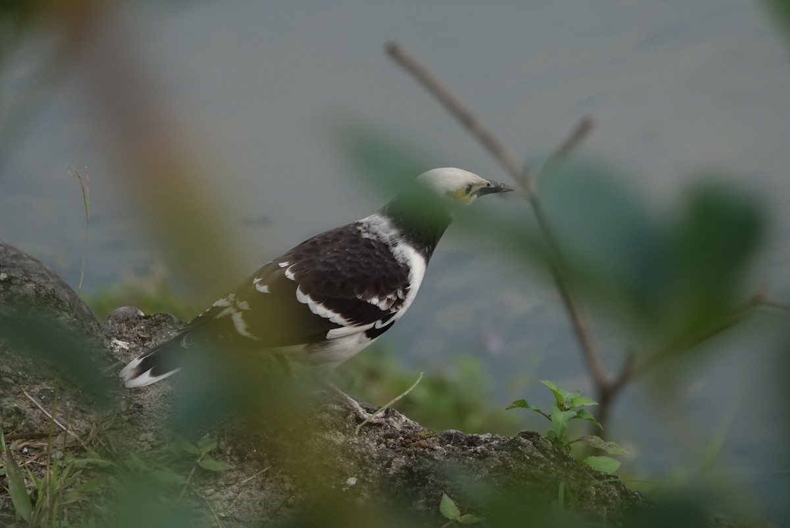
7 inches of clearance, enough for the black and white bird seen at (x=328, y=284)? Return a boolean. true
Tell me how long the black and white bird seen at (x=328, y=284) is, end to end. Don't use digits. eleven inches
